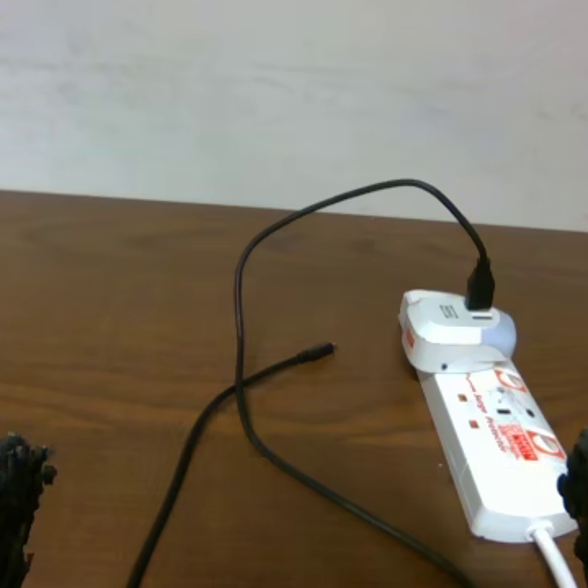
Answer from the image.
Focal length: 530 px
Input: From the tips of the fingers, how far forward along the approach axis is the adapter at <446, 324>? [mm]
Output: 235 millimeters along the approach axis.
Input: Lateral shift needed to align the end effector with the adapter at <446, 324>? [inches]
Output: Roughly 4.0 inches to the right.
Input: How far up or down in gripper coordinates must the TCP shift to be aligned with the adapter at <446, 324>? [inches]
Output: It's 3.6 inches down.
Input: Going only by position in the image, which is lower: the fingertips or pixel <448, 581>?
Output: In the image, pixel <448, 581> appears lower than the fingertips.
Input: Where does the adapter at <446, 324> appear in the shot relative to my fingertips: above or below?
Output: In the shot, the adapter at <446, 324> is above the fingertips.
